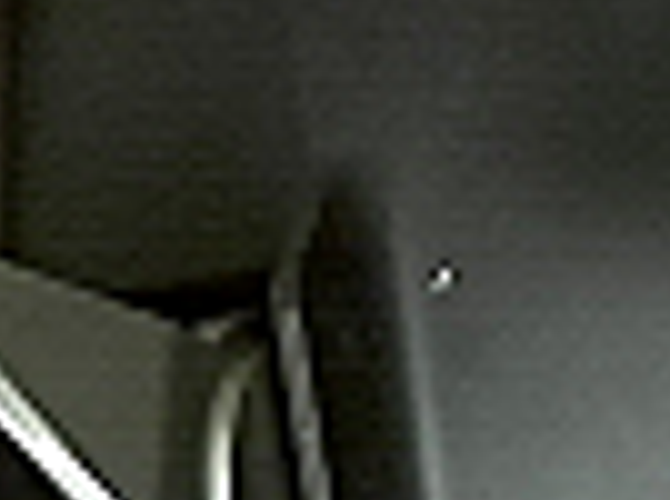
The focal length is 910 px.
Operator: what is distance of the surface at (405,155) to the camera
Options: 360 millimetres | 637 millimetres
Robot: 360 millimetres
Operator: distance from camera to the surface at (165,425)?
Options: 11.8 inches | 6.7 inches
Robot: 11.8 inches
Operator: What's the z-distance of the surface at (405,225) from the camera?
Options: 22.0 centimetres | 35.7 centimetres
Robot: 35.7 centimetres
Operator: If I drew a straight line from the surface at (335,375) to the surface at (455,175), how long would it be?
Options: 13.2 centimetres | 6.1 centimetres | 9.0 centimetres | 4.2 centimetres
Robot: 9.0 centimetres
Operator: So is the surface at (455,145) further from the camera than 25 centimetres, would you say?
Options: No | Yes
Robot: Yes
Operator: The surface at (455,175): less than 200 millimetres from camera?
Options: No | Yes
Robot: No
